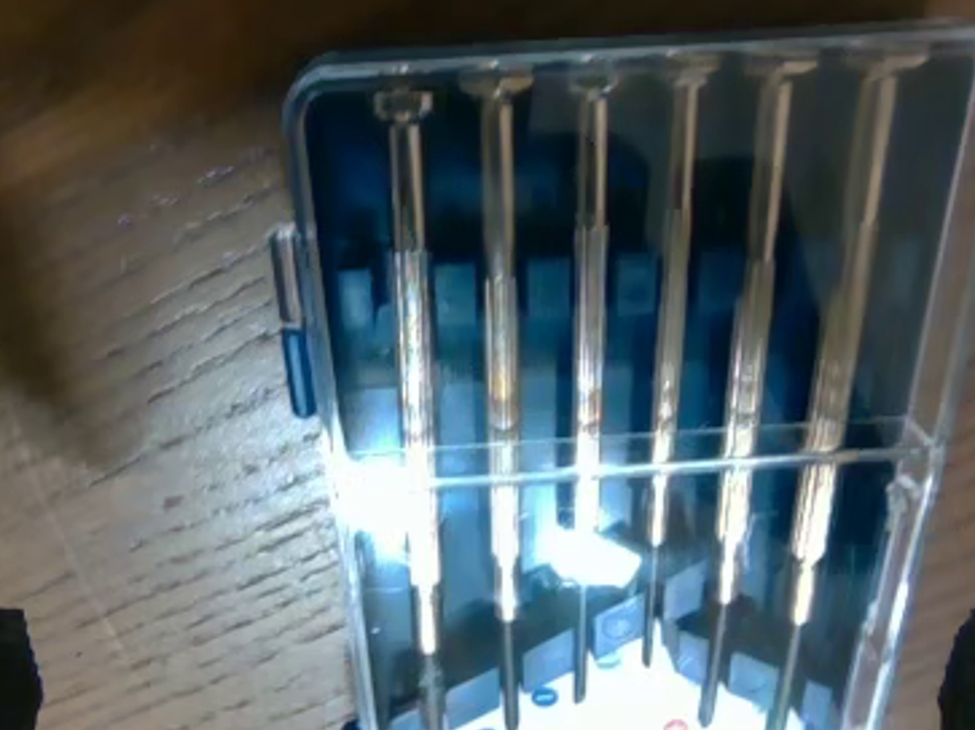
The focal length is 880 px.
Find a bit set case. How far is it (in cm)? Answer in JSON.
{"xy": [632, 248], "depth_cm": 10.1}
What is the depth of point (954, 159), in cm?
10.0
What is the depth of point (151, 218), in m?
0.10
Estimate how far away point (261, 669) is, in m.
0.13
